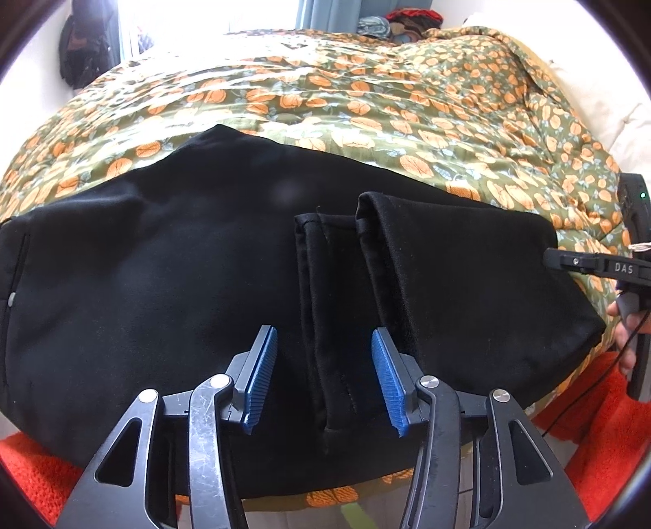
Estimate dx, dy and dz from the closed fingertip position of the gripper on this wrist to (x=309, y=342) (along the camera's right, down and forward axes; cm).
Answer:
(-0.6, 0.0, -1.4)

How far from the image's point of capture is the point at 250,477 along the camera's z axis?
3.28 inches

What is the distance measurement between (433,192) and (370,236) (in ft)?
0.31

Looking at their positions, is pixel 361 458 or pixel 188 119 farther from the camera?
pixel 188 119

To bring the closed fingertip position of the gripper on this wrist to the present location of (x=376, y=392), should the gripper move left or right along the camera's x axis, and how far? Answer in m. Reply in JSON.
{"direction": "right", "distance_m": 0.026}

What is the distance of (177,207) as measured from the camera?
14.7 cm

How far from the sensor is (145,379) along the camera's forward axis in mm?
92

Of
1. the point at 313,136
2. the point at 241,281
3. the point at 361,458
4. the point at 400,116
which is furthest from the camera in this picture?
the point at 400,116

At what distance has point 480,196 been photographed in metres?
0.22

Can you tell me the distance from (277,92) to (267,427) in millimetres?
404

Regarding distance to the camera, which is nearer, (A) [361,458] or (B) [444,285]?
(A) [361,458]

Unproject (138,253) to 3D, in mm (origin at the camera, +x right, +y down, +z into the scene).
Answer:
(-118, -10, 129)

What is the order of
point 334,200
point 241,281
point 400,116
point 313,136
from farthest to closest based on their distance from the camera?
1. point 400,116
2. point 313,136
3. point 334,200
4. point 241,281

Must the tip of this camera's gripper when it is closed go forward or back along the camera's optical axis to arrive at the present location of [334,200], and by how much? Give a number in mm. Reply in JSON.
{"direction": "forward", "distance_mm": 35}

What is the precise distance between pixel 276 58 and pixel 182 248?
646 millimetres

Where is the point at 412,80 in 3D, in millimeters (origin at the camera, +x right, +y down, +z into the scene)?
(255, -533, 527)

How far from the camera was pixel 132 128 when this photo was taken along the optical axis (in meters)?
0.24

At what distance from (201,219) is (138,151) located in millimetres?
162

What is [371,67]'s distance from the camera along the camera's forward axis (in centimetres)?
54.1

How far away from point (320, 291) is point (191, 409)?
0.08 metres

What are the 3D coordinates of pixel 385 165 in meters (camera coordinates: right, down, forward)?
(0.060, -0.100, 0.222)

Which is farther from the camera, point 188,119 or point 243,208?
point 188,119

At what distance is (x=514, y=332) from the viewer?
0.431 ft

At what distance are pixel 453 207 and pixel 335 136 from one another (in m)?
0.14

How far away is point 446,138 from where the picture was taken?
0.32 metres

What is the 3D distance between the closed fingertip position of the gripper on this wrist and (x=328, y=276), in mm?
31

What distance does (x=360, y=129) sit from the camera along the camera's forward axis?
0.926 feet
